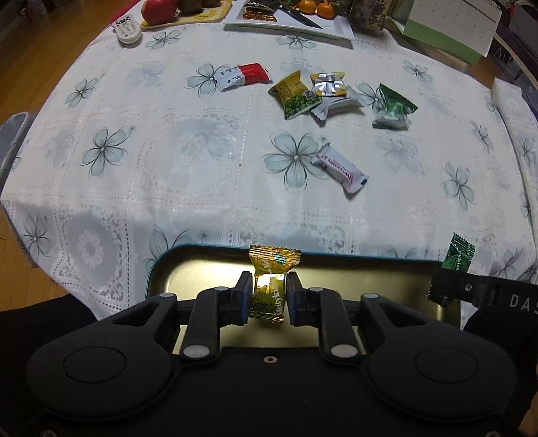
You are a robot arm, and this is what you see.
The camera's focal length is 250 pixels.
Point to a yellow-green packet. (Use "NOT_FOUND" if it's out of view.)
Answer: <294, 94>
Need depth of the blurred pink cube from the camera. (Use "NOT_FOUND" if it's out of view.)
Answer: NOT_FOUND
